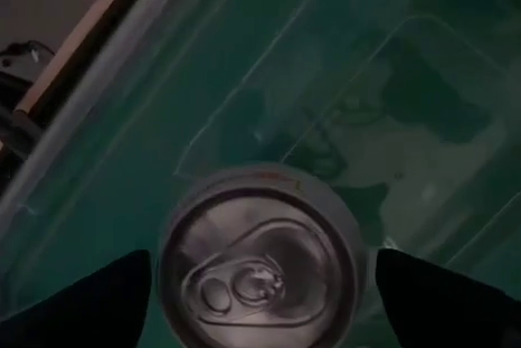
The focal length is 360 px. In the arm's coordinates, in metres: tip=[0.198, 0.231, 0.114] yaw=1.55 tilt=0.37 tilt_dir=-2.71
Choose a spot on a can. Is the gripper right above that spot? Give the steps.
Can: at (263, 263)
Spot straight below the gripper: (261, 267)
Offset right in the picture ≈ 0.002 m
Offset up in the picture ≈ 0.003 m
Picture right, in the arm's axes = (cos(yaw), sin(yaw)) = (cos(1.55), sin(1.55)) = (0.021, 1.000)
Picture up, in the arm's axes = (-sin(yaw), cos(yaw)) = (-1.000, 0.021)
Move = offset right × picture right + offset up × picture up = 0.002 × (0.021, 1.000) + 0.003 × (-1.000, 0.021) = (-0.003, 0.002) m
Target = tip + move = (0.198, 0.231) + (-0.003, 0.002) = (0.195, 0.233) m
Length of the move = √((-0.003)² + 0.002²) = 0.004 m
Lined up (within 0.02 m)? 0.004 < 0.02, so yes
